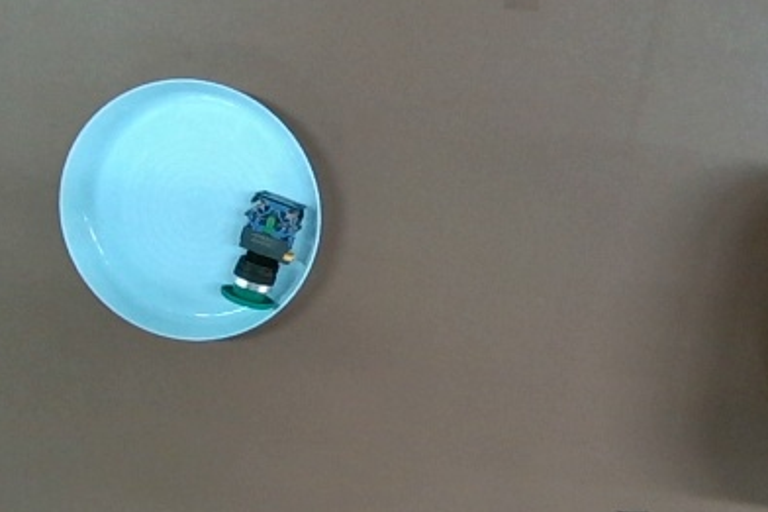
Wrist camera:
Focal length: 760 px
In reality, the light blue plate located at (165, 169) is 7.2 inches wide.
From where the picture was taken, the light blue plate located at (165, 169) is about 21.1 inches away.
